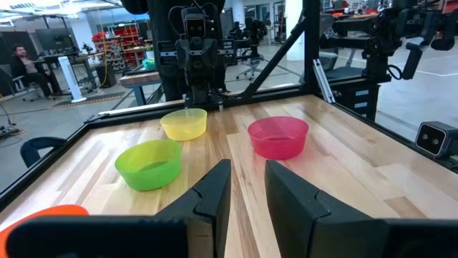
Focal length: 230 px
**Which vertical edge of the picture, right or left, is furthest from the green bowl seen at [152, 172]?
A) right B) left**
A) right

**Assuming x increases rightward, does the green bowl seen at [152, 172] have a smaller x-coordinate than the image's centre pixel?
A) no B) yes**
B) yes

